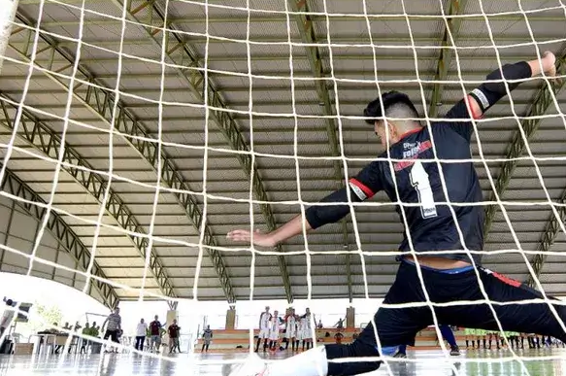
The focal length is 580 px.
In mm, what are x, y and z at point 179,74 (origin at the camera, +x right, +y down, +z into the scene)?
(-2884, -3185, 16099)

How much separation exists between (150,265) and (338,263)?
8.25m

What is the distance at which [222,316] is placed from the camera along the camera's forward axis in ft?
87.9

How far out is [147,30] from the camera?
1382 cm

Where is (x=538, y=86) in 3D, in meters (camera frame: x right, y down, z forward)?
(7.47, -2.95, 16.34)

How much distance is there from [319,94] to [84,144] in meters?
9.13

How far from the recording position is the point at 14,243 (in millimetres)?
23453

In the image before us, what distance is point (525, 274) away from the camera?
26.3 meters

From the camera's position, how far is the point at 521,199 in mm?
22346

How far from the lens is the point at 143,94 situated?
17.5 meters

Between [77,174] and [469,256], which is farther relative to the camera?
[77,174]

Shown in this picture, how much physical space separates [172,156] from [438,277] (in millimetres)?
19058

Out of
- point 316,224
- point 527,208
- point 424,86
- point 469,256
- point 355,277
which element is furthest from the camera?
point 355,277

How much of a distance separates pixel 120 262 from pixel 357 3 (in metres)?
18.1

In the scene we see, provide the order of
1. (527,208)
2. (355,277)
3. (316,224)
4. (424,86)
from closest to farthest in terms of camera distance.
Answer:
(316,224)
(424,86)
(527,208)
(355,277)

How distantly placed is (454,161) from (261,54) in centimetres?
1274

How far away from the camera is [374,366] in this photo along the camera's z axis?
9.13 feet

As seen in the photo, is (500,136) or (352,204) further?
(500,136)

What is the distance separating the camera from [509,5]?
1261cm

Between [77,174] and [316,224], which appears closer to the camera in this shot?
[316,224]

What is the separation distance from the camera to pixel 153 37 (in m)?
13.9

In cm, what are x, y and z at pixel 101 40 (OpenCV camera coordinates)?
(-460, -377, 1471)

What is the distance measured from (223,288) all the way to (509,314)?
24.6 meters
